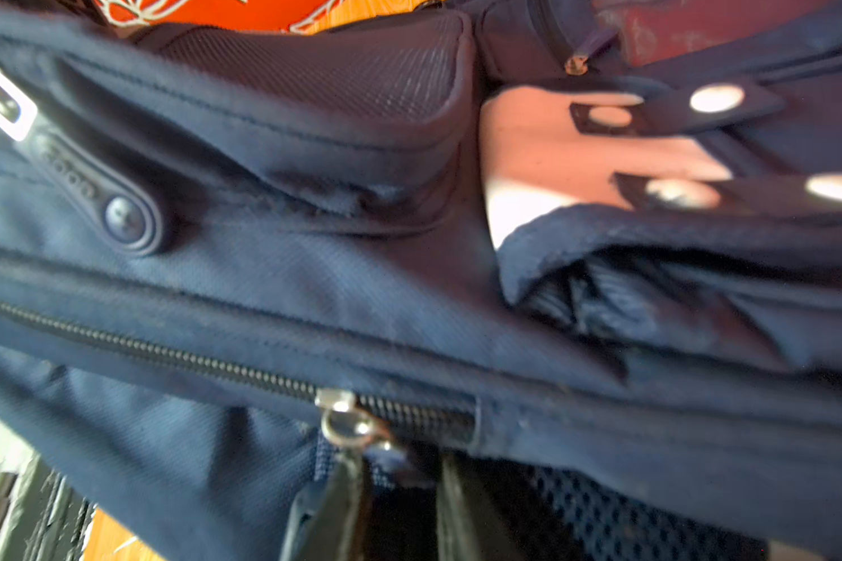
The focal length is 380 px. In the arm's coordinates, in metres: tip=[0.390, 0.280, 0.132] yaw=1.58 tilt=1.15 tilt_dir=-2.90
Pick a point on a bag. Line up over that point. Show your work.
Bag: at (286, 284)
Going straight down, the gripper lands at: (399, 446)
Error right in the picture ≈ -0.002 m
Error up in the picture ≈ 0.022 m
Picture right, in the arm's axes = (cos(yaw), sin(yaw)) = (cos(1.58), sin(1.58)) = (-0.009, 1.000)
Picture up, in the arm's axes = (-sin(yaw), cos(yaw)) = (-1.000, -0.009)
Move = error right × picture right + error up × picture up = -0.002 × (-0.009, 1.000) + 0.022 × (-1.000, -0.009) = (-0.022, -0.002) m
Goal = tip + move = (0.390, 0.280) + (-0.022, -0.002) = (0.368, 0.278) m
Distance to move = √((-0.022)² + (-0.002)²) = 0.022 m
Lined up before moving (within 0.02 m)? 0.022 ≥ 0.02, so no
